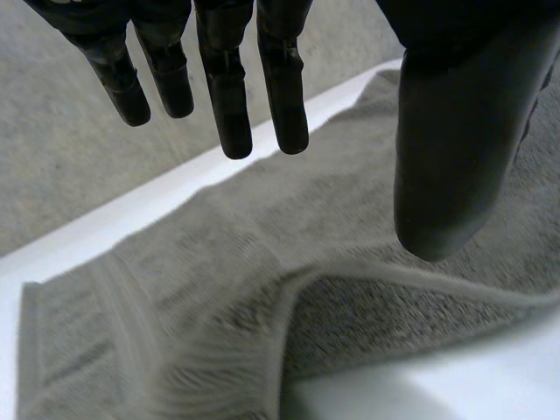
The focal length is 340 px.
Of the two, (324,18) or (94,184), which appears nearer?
(94,184)

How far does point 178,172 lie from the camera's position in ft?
2.251

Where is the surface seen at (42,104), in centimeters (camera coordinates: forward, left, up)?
(59.7, 41.8, 19.0)

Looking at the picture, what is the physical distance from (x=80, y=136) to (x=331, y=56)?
0.625 m

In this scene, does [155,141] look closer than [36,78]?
No

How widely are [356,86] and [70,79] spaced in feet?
1.973

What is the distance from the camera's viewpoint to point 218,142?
0.781 m

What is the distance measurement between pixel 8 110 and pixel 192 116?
0.316 metres

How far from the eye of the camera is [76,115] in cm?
62.7

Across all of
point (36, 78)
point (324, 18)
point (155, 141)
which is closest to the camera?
point (36, 78)

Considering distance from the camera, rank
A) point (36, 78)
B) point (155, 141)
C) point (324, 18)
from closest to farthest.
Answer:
point (36, 78)
point (155, 141)
point (324, 18)

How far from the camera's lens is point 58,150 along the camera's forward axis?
62.4 cm

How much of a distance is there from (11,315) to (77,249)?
0.436 feet

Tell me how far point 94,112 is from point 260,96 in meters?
0.356

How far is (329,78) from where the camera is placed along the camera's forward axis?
90.5cm

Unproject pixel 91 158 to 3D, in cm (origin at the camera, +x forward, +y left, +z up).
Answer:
(65.5, 36.3, 10.4)

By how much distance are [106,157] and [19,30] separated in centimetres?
23.8

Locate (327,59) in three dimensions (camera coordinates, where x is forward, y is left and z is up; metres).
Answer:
(0.889, -0.121, 0.400)

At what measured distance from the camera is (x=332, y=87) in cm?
91.6

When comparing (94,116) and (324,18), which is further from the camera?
(324,18)

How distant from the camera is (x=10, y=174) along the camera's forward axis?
0.595 meters

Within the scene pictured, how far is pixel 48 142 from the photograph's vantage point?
614 mm

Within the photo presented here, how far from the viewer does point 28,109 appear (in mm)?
588
